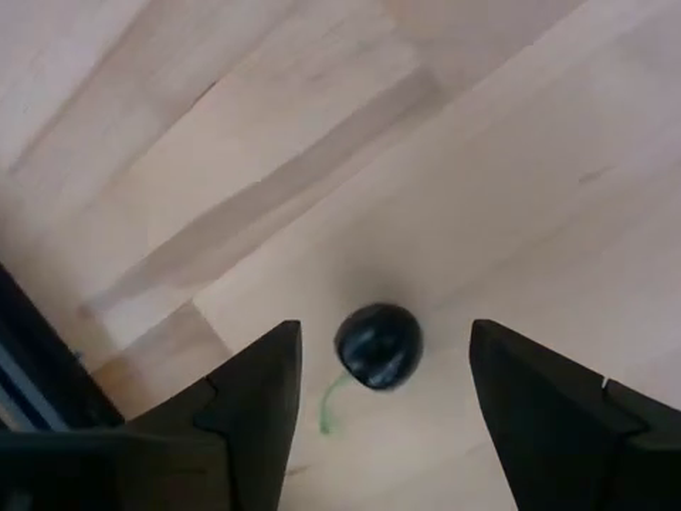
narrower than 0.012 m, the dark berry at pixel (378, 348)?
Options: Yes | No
No

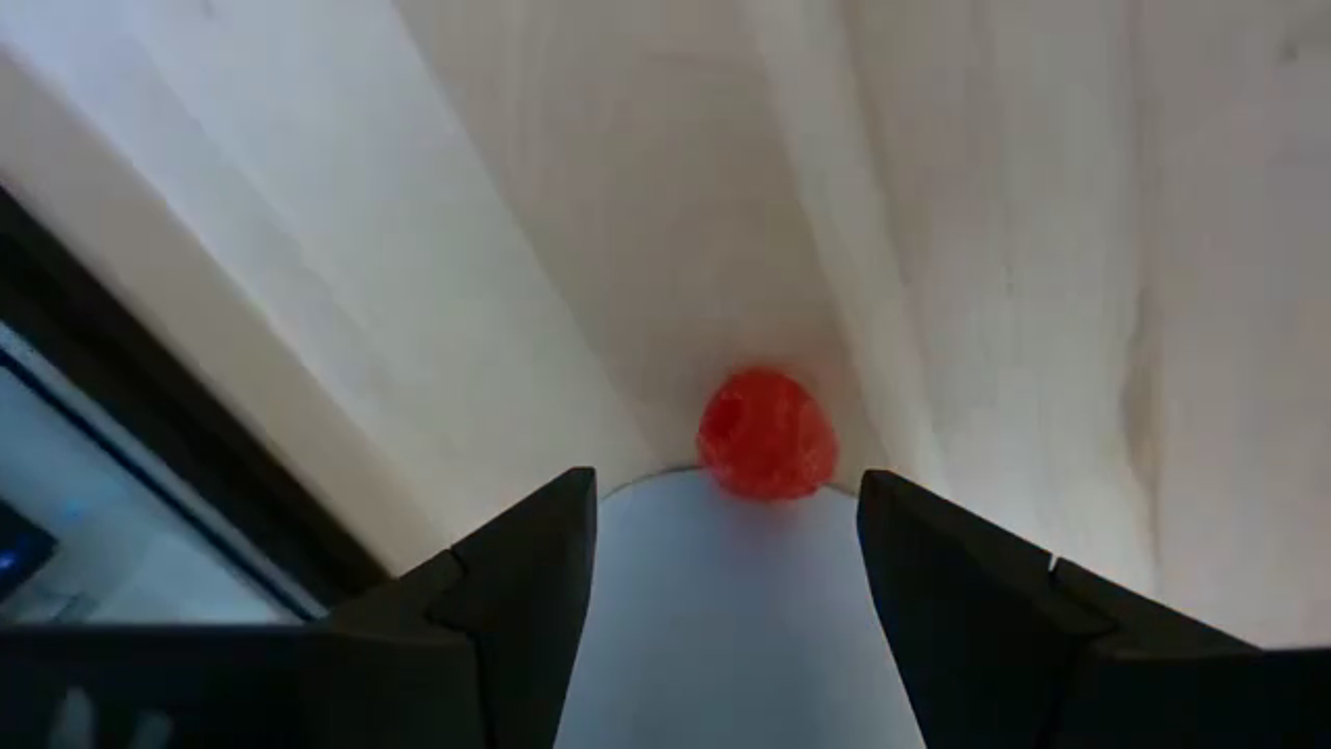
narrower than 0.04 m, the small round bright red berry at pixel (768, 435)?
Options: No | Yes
Yes

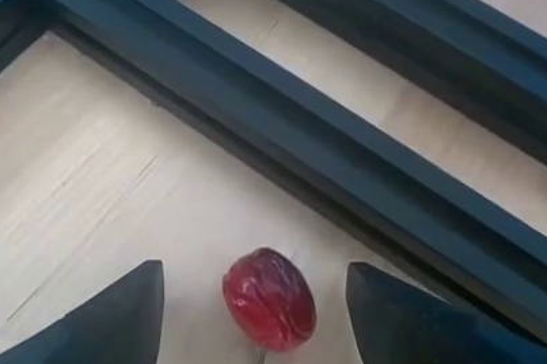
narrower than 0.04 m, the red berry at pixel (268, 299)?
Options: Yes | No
Yes

